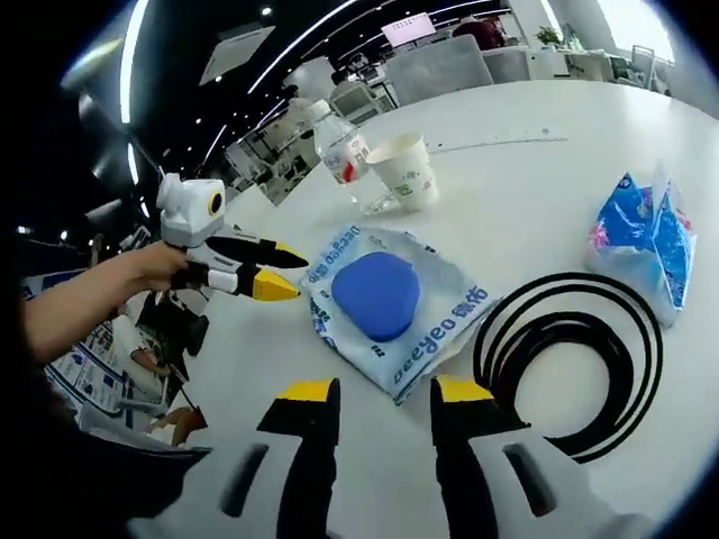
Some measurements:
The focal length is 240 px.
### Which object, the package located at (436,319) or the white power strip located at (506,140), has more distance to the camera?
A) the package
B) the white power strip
B

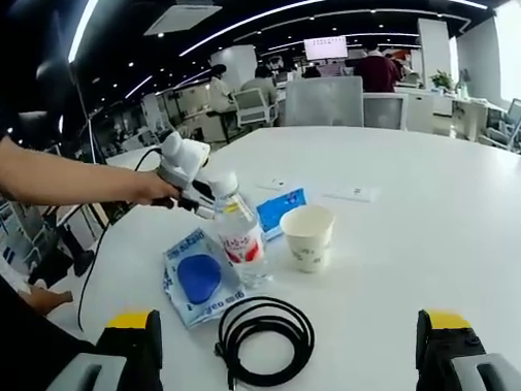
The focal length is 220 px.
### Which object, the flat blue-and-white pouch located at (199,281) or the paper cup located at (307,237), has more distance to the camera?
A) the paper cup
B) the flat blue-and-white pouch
B

